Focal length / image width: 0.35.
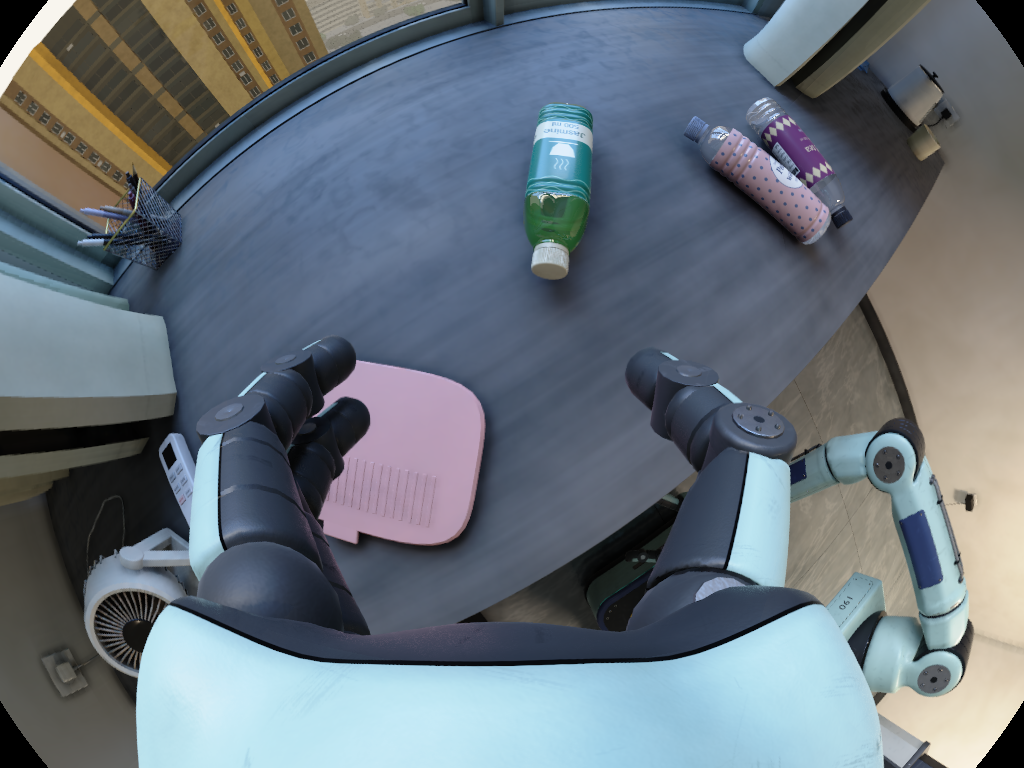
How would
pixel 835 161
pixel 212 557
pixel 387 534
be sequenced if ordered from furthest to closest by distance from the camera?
pixel 835 161
pixel 387 534
pixel 212 557

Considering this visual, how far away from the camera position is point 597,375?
31.5 centimetres

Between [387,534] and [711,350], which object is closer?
[387,534]

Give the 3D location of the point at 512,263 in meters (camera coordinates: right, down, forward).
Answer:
(0.000, -0.114, 0.330)

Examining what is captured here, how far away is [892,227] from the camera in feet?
1.158

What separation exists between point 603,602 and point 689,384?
954 millimetres

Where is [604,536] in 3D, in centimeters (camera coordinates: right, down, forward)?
(8.2, 13.5, 29.6)

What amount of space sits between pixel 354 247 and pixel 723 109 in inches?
21.91

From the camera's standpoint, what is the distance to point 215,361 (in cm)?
31.8

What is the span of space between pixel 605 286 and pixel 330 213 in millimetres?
308

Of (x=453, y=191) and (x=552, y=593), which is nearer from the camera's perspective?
(x=453, y=191)

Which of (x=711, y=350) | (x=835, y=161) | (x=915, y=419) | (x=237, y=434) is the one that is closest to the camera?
(x=237, y=434)

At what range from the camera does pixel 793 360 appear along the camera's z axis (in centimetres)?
31.8

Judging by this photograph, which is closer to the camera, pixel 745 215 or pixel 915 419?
pixel 745 215

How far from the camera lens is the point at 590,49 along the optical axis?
0.386m

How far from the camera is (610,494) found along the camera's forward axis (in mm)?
301

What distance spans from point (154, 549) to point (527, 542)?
0.427 m

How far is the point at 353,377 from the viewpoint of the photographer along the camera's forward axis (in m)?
0.301

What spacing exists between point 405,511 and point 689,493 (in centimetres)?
25.9

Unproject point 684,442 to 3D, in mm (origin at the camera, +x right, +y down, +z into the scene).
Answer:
(56, 19, 107)

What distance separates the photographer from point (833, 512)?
3.584ft

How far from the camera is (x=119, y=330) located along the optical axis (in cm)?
23.4

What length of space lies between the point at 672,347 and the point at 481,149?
0.978ft
